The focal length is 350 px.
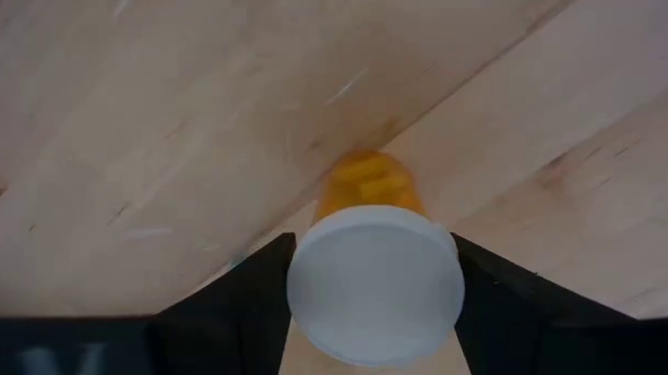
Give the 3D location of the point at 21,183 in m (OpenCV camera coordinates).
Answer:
(-0.146, -0.002, 0.164)

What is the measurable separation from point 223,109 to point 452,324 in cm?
11.5

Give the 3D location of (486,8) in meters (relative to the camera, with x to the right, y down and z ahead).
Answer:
(0.054, -0.064, 0.124)

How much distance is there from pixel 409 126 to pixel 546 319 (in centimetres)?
9.7

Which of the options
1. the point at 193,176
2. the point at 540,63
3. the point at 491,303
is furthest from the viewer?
the point at 193,176

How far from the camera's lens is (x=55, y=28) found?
136 mm

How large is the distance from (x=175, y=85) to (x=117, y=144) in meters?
0.039

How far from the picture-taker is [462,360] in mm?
190

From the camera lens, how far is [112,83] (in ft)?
0.470

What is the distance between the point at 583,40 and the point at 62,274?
0.259 m

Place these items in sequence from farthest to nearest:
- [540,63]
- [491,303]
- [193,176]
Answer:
[193,176] > [540,63] > [491,303]

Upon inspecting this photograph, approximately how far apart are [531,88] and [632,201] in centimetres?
7.0

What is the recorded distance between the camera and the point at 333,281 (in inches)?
3.44

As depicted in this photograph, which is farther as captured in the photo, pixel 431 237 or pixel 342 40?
pixel 342 40

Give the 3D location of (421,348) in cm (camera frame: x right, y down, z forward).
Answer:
(2.2, 4.1, 8.9)

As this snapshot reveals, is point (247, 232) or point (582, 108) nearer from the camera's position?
point (582, 108)

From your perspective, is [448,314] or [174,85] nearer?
[448,314]

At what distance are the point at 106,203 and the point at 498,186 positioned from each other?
178mm

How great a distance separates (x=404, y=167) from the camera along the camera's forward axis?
0.485ft

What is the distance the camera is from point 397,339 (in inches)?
3.52

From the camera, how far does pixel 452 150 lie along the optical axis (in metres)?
0.145

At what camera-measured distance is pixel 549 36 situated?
0.415 feet

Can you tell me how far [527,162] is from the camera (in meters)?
0.145
